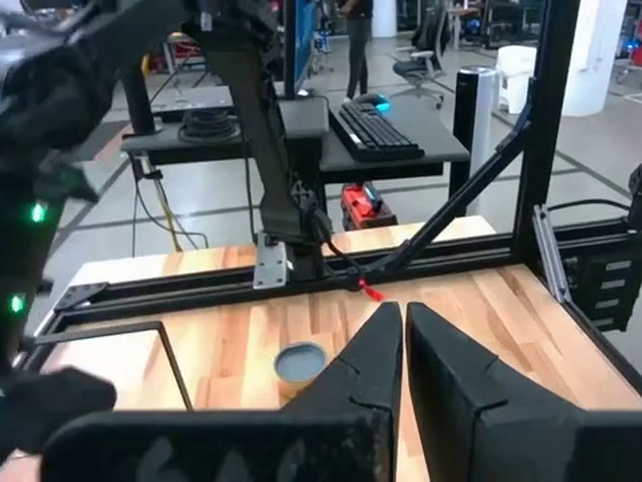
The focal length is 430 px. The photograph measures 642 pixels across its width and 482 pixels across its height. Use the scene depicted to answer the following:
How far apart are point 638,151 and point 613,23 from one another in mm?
1187

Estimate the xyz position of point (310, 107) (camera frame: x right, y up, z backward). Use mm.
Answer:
(-22, 334, -1099)

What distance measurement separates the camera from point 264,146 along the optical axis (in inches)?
20.78

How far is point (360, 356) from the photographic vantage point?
74mm

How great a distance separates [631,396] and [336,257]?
0.453 m

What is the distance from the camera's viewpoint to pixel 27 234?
27.2cm

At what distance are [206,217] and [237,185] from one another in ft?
1.644

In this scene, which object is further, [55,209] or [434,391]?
[55,209]

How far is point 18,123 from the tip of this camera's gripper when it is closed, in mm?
245

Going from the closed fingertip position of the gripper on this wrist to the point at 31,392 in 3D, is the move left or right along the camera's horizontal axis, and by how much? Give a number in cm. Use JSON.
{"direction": "left", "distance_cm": 18.6}

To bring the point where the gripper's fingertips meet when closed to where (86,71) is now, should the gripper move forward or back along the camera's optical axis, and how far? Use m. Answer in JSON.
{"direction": "forward", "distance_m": 0.175}

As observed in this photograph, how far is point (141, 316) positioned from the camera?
2.213ft

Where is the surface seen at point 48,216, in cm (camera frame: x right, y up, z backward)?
(-16.5, 1.5, -28.0)

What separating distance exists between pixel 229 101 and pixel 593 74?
3910mm

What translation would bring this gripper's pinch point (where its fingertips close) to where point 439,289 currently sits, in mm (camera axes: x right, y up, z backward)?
(163, -56, -550)

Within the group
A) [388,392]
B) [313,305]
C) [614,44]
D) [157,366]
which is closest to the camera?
[388,392]

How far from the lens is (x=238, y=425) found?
3.6 cm

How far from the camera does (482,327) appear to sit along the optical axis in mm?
577

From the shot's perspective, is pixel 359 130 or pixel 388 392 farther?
pixel 359 130

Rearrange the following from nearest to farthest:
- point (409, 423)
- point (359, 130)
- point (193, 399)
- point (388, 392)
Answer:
point (388, 392) → point (409, 423) → point (193, 399) → point (359, 130)

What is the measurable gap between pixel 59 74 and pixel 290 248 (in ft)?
1.416

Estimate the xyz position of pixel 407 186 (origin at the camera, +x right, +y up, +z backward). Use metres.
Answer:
(0.568, 0.353, -2.795)

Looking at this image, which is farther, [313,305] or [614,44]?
[614,44]

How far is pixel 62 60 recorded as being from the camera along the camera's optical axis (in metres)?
0.271

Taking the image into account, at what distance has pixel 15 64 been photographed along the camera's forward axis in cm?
25.5

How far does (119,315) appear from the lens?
2.206 ft

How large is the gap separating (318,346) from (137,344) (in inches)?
10.49
